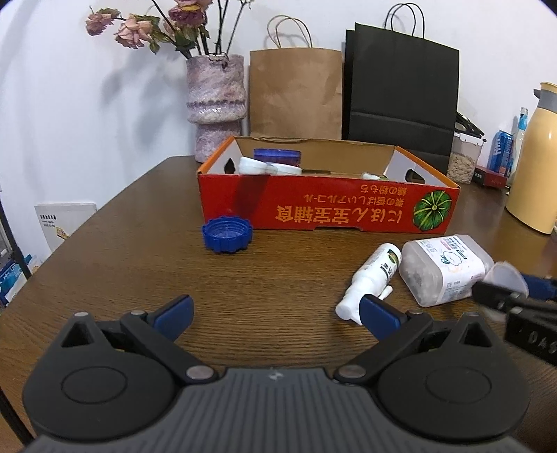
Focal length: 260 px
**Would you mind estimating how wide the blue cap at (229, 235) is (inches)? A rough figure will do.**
Around 2 inches.

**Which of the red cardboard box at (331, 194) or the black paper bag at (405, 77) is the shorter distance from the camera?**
The red cardboard box.

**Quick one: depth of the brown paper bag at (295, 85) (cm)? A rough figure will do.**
Around 49 centimeters.

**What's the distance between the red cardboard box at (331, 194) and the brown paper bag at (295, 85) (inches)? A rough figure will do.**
Around 13 inches.

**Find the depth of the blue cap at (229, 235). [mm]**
Around 268 millimeters.

